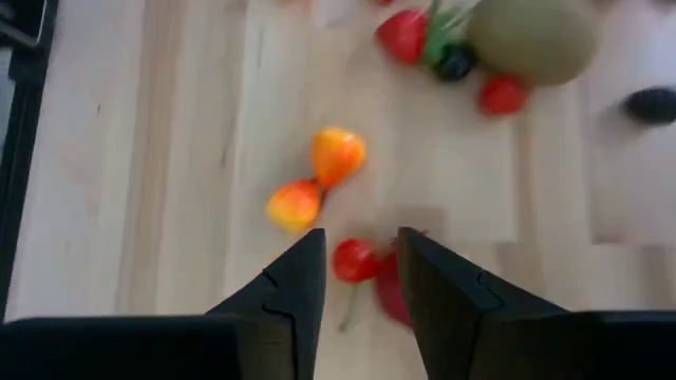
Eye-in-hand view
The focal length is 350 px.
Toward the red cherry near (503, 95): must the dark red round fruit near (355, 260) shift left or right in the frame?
right
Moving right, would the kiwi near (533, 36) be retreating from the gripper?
yes
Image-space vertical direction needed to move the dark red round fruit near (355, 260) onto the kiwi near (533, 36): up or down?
up
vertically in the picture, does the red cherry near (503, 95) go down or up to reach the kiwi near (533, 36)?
up
